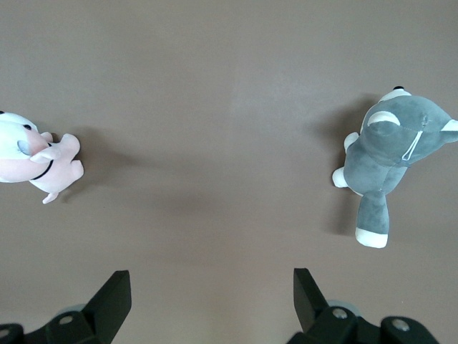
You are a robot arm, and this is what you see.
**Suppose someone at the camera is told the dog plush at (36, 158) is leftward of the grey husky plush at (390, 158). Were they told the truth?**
Yes

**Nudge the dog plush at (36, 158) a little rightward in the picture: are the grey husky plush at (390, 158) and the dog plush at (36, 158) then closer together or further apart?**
Closer together

